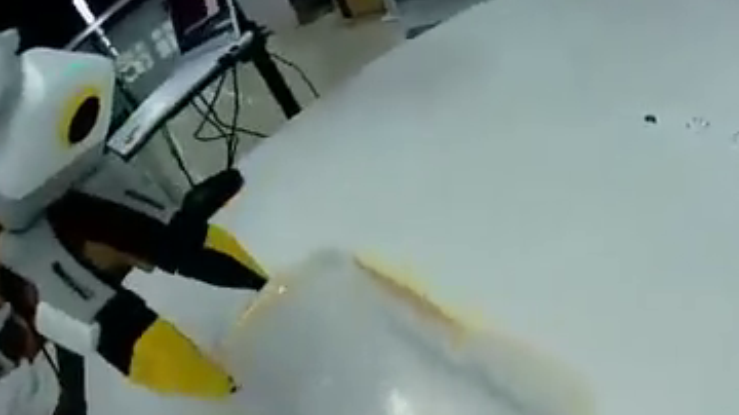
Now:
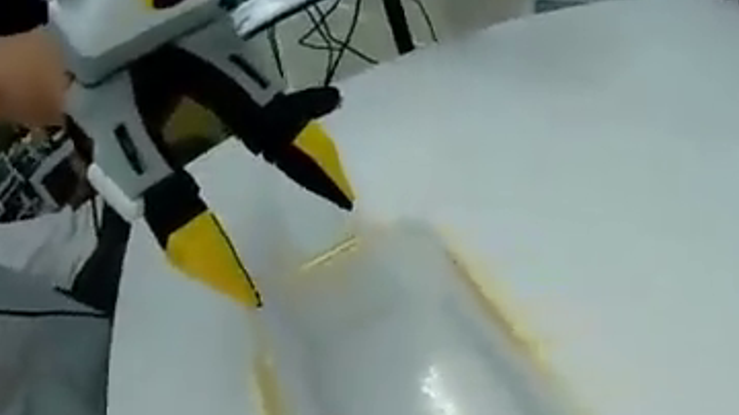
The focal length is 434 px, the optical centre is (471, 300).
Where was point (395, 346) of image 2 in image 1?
[349, 372]
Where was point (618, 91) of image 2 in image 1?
[497, 83]
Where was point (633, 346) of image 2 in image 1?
[570, 296]
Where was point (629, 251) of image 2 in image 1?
[541, 216]
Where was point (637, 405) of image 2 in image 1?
[592, 348]
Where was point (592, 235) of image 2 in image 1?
[503, 214]
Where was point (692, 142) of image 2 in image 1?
[576, 104]
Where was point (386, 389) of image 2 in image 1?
[352, 414]
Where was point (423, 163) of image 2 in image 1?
[334, 204]
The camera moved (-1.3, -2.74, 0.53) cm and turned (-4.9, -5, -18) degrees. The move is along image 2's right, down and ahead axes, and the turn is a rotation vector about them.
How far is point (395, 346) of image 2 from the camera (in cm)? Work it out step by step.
In image 1: (349, 372)
Lens distortion: small
Corrected for the turn = (349, 372) rotated by (4.9, 5, 18) degrees = (379, 300)
Shift in y = 300 - 346 = -46 px
Pixels from centre = 300 - 300 = 0 px
Depth = (focal length · move down - pixels from centre · move ahead) / shift = (434 · (-2.74) - 0 · 0.53) / (-46) = (-1189.16 - 0) / (-46) = -1189.16 / (-46) = 25.9 cm
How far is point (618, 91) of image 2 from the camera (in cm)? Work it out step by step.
In image 1: (497, 83)
Lens distortion: too large to triangulate
Depth by eye ≈ 39.6 cm
